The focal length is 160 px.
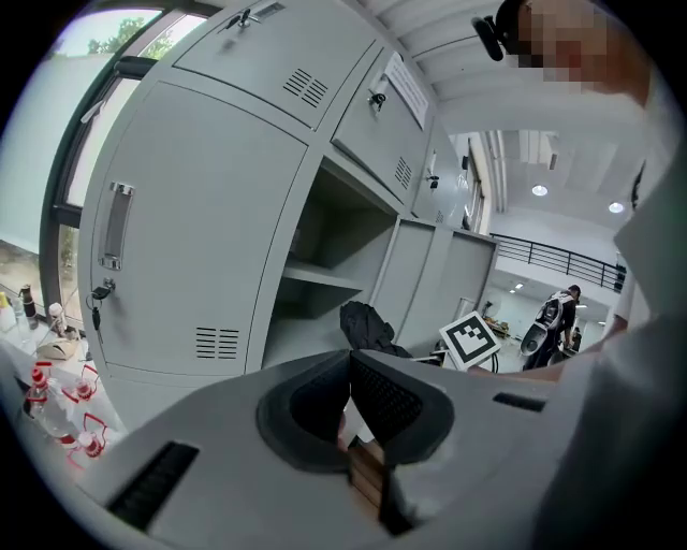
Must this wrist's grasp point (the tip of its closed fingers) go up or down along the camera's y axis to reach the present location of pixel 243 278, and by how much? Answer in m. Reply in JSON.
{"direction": "up", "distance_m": 0.045}

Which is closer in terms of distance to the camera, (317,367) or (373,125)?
(317,367)

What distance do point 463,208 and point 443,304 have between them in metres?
0.891

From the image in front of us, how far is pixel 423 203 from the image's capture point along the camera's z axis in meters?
0.451

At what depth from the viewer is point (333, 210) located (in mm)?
654

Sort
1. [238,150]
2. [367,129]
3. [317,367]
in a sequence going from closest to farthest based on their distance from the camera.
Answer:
[317,367], [238,150], [367,129]

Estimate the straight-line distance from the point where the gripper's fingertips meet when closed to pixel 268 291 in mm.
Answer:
188

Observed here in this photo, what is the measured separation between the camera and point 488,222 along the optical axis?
4.202m

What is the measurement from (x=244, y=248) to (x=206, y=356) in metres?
0.187

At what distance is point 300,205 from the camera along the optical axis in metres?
0.237

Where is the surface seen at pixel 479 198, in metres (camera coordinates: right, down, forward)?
(4.185, -2.337, 3.957)

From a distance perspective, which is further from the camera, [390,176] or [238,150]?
[390,176]

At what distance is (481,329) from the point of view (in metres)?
0.175

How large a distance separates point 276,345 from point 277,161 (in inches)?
15.59

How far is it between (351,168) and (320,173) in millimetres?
76

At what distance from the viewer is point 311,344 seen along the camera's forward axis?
1.435ft

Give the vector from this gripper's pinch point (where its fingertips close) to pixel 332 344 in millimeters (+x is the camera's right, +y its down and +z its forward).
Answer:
(-48, 166, 360)

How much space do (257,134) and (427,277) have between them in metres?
0.417

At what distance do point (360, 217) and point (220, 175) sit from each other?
1.408 ft

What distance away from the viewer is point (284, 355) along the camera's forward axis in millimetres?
350

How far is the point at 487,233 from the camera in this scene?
13.925 feet

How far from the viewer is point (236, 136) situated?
0.151 m

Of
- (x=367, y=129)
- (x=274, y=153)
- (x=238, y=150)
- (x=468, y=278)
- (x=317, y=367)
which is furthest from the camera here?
(x=468, y=278)

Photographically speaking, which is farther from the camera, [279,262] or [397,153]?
[397,153]

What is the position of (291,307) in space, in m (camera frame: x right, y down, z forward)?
(-0.226, 0.147, 0.650)

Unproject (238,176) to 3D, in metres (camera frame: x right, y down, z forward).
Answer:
(-0.140, -0.126, 0.172)

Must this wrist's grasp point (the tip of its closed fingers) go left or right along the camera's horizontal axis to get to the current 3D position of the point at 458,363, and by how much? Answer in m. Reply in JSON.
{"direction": "right", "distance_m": 0.132}
